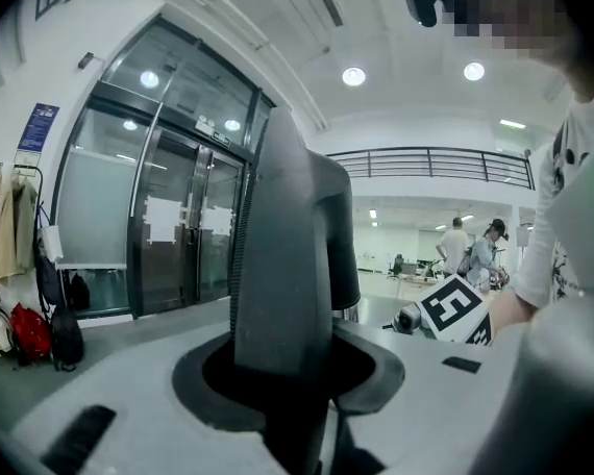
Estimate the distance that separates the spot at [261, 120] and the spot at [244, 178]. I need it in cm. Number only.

162.1

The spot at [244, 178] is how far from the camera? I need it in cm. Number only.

276.4

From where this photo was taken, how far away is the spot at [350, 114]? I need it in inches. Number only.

144.7

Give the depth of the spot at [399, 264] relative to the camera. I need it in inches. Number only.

244.8

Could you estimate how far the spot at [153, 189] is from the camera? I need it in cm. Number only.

146.5

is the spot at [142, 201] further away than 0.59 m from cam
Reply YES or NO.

YES

